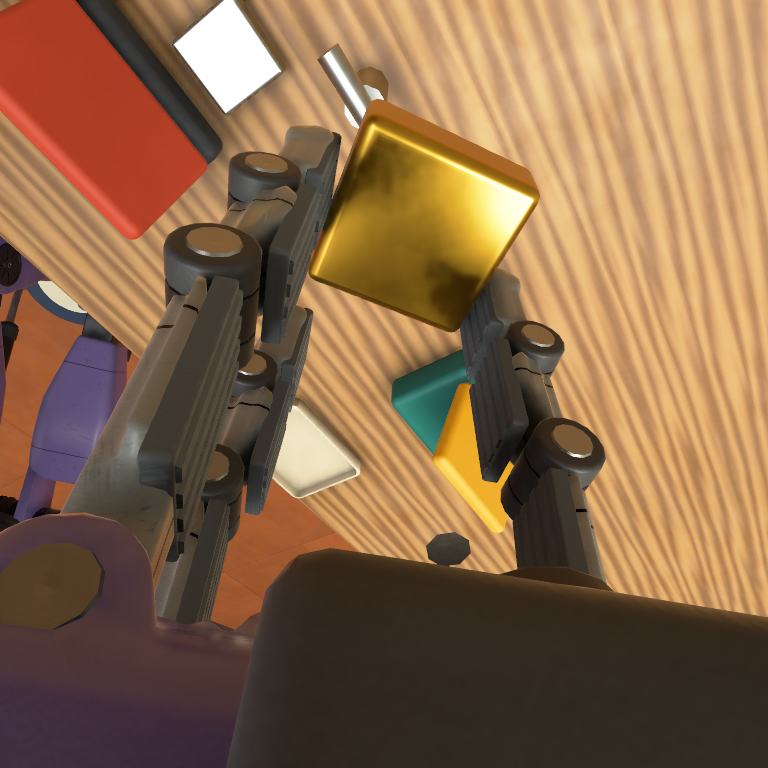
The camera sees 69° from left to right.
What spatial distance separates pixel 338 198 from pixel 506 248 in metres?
0.044

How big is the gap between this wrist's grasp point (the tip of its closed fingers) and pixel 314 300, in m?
0.385

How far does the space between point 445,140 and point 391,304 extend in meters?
0.044

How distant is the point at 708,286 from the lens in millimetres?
501

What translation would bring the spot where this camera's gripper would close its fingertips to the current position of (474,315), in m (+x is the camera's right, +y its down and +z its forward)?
(0.023, 0.000, 0.003)

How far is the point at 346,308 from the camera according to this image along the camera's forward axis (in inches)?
20.92

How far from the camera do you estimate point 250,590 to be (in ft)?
7.768

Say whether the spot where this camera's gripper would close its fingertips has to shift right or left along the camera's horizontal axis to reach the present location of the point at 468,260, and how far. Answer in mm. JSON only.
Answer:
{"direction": "right", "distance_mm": 19}

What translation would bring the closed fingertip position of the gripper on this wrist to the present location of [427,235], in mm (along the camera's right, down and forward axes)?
(8, -18, -12)

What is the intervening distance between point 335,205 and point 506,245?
4.4 centimetres

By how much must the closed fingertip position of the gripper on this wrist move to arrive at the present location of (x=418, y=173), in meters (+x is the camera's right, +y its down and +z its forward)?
(0.006, -0.030, -0.022)

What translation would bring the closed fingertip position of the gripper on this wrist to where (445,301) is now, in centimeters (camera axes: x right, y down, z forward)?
(1.4, -0.4, 0.0)

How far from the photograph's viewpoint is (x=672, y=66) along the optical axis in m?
0.392

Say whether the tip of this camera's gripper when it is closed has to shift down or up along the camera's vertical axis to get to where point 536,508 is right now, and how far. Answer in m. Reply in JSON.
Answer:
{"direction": "down", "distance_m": 0.043}

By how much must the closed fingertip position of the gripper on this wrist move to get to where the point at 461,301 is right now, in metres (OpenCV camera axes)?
(0.019, -0.004, 0.000)

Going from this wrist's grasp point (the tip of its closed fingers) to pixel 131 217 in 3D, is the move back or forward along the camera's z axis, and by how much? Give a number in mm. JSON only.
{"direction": "forward", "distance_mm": 196}

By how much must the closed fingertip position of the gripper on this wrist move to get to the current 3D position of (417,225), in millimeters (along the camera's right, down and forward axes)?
(6, -20, -14)

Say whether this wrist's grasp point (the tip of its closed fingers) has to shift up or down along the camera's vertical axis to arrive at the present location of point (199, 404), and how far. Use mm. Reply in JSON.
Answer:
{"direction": "down", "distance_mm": 21}

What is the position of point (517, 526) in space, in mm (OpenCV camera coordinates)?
(27, 29, 115)

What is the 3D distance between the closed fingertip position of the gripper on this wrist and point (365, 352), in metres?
0.412
